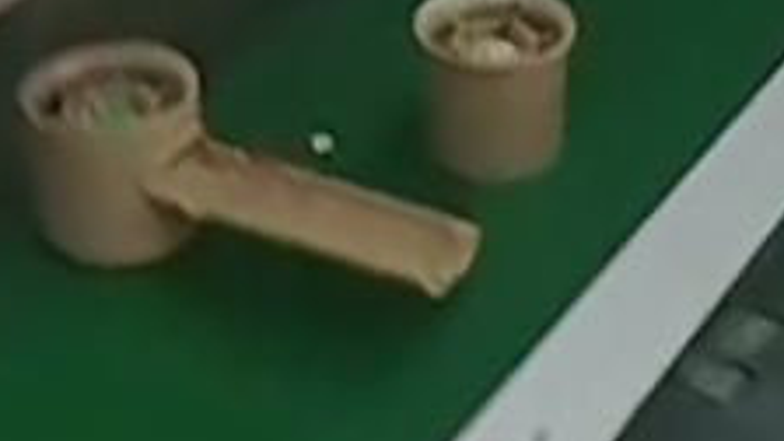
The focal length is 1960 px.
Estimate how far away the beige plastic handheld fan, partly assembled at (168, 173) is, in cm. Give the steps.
Endpoints: (29, 185), (476, 225)
Actual size ~ 14.9 cm
Size in the image = sqrt((476 - 29)**2 + (225 - 185)**2) = 449 px
Distance from the camera = focal length * actual size / size in the image = 1960 * 14.9 / 449 = 65.0 cm
